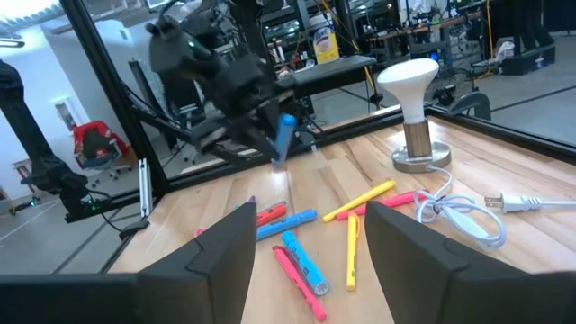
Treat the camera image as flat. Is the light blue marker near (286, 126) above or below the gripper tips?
Above

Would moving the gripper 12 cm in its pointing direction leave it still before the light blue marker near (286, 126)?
Yes

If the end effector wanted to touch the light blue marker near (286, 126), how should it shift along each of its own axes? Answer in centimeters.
Left: 0.9 cm, down: 3.4 cm, forward: 28.7 cm

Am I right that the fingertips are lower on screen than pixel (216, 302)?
No

